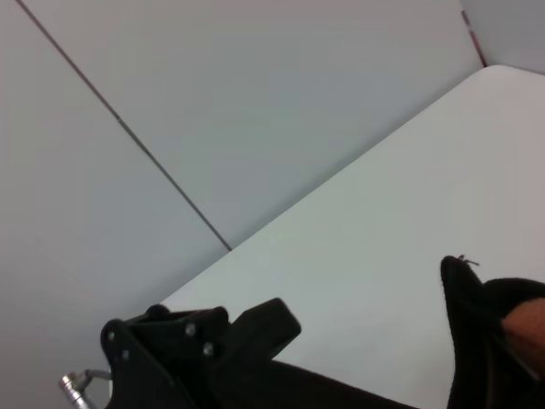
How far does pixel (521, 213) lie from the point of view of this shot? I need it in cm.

48cm

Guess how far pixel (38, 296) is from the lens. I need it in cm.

66cm

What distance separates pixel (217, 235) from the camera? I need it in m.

0.69m

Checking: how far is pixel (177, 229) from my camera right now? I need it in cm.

67cm

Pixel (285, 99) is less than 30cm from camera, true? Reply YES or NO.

NO

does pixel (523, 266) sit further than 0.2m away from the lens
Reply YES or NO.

YES

